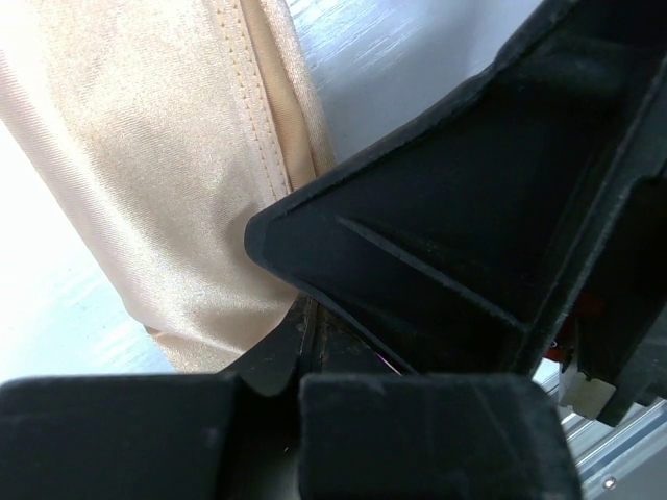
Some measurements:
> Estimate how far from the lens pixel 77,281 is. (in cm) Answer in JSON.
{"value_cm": 14.0}
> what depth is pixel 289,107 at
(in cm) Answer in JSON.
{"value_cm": 12.7}
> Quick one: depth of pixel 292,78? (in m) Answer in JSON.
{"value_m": 0.125}
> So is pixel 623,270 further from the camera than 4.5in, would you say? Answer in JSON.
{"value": false}
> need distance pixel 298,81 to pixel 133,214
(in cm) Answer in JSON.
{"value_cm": 6.5}
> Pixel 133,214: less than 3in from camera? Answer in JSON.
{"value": false}
